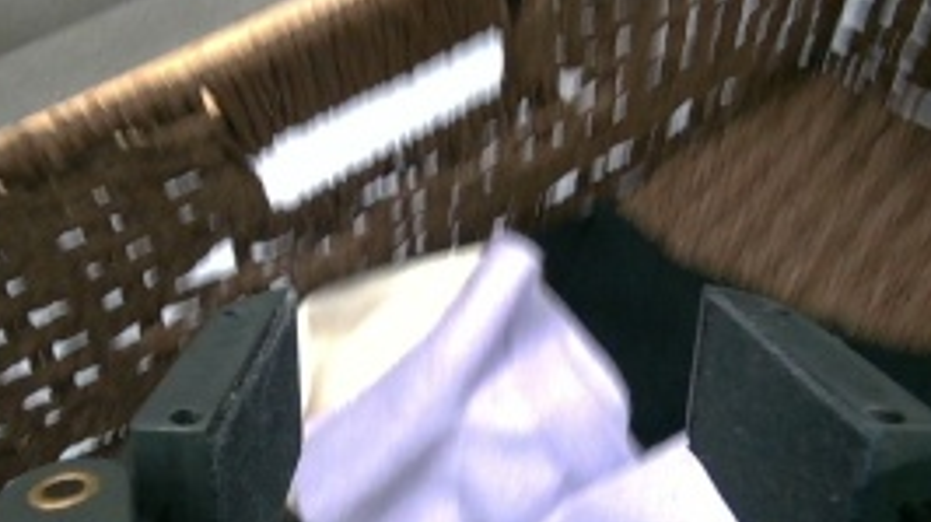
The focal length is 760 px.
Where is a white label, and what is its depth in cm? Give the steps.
Location: (376, 138)
Opposite edges: (263, 182), (501, 55)
Size in the image = sqrt((501 - 263)^2 + (182 - 55)^2) = 270 px
Actual size: about 7.4 cm
Distance = focal length * actual size / size in the image = 760 * 7.4 / 270 = 20.8 cm
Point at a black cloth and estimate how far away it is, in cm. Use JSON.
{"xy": [628, 303], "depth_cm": 19.7}
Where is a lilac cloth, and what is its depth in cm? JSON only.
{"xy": [498, 460], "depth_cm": 17.6}
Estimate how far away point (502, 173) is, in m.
0.24
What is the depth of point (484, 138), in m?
0.23
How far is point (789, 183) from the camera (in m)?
0.27
